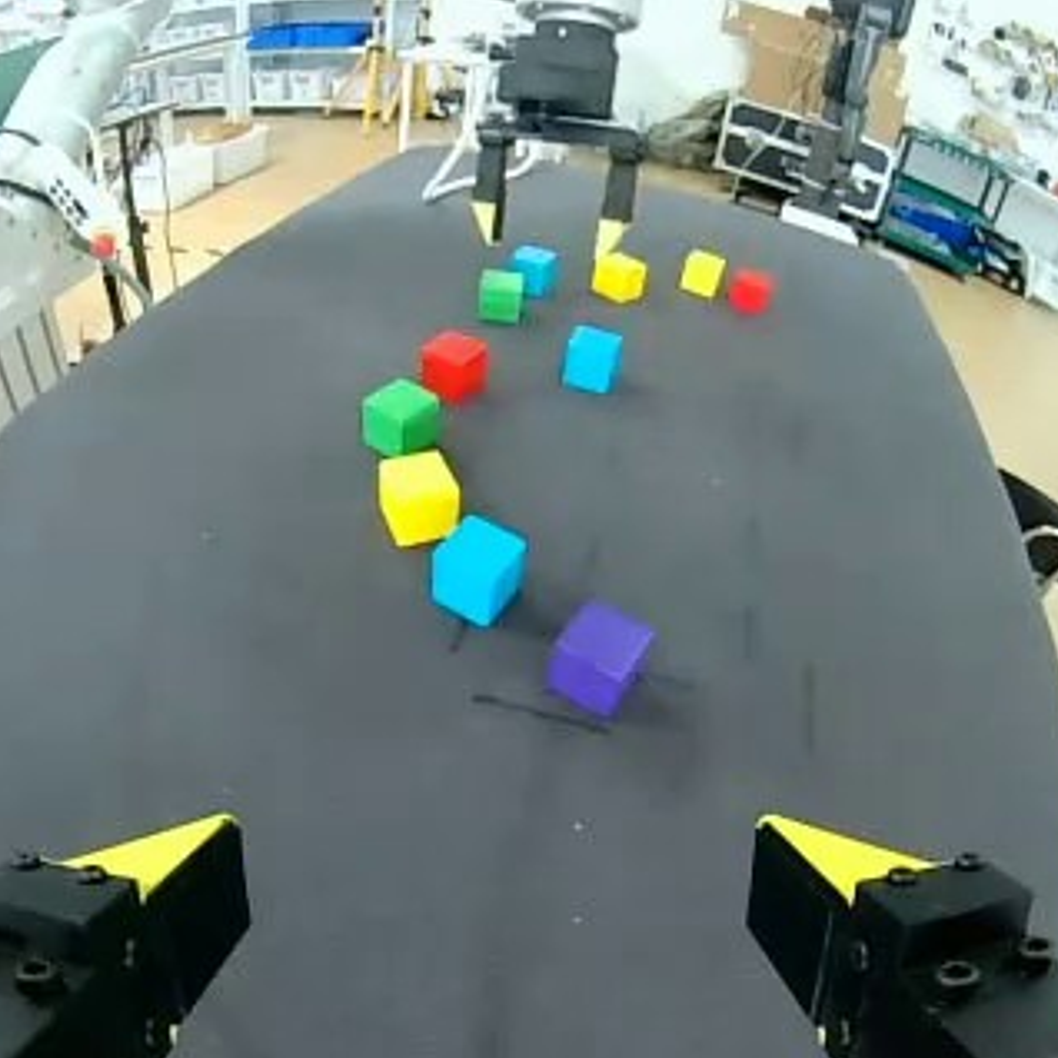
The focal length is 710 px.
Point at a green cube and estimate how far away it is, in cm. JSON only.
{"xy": [404, 414], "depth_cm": 36.0}
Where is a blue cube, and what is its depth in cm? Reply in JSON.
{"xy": [477, 570], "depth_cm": 29.3}
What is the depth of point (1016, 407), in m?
2.082
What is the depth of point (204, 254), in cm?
209.5
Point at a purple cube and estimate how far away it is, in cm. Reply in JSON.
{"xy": [603, 647], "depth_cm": 27.0}
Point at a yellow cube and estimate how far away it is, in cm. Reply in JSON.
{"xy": [417, 490], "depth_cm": 31.8}
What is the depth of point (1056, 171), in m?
2.566
